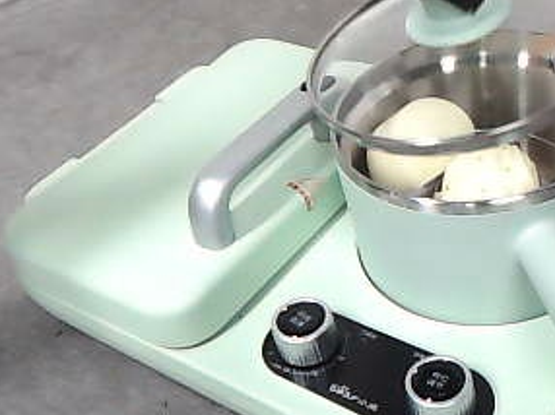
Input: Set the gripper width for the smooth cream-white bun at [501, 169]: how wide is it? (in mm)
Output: Roughly 24 millimeters
